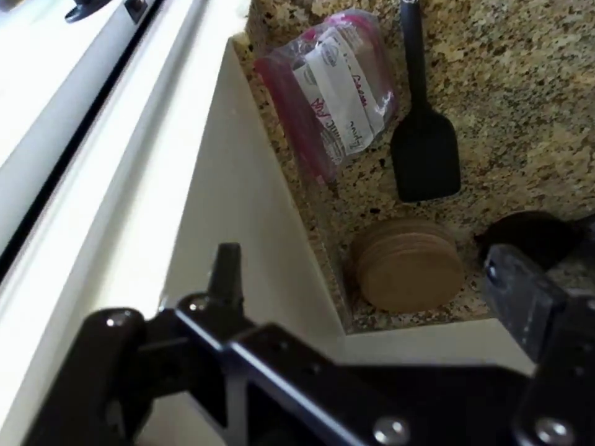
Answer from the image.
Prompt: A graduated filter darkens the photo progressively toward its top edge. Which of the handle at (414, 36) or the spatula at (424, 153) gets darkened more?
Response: the handle

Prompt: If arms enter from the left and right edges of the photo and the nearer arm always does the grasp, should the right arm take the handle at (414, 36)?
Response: yes

